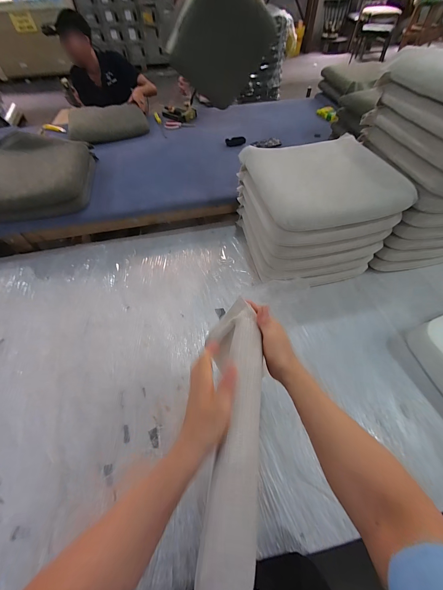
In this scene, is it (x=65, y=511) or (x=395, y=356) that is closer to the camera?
(x=65, y=511)

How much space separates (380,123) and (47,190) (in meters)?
1.24

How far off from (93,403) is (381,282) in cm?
114.0

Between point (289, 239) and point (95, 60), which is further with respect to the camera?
point (95, 60)

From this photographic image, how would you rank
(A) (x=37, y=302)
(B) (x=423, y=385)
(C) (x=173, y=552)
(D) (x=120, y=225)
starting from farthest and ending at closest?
(D) (x=120, y=225) > (A) (x=37, y=302) > (B) (x=423, y=385) > (C) (x=173, y=552)

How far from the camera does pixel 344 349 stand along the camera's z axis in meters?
0.86

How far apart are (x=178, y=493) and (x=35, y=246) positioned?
4.302 feet

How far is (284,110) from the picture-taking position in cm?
156.5

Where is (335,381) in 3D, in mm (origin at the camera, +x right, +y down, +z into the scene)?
(361, 275, 795)

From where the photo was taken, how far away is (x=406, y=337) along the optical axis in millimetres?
852

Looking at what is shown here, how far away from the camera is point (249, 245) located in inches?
42.59

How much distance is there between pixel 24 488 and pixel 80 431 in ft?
0.57

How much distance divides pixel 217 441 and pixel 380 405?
2.163 feet

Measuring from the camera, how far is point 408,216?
0.81 metres

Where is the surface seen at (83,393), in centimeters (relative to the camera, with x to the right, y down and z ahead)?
(-43.9, 31.3, 79.8)

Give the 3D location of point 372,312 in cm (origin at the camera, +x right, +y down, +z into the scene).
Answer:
(57.4, 6.5, 95.7)

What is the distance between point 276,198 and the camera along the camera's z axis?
0.72 metres

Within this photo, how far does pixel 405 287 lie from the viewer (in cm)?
98.4

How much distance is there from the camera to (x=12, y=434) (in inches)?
28.89

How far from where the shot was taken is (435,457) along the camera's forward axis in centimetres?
69.1

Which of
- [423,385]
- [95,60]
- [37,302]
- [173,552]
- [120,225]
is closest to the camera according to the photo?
[173,552]

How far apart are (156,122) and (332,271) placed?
1391mm

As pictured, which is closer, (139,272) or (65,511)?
(65,511)
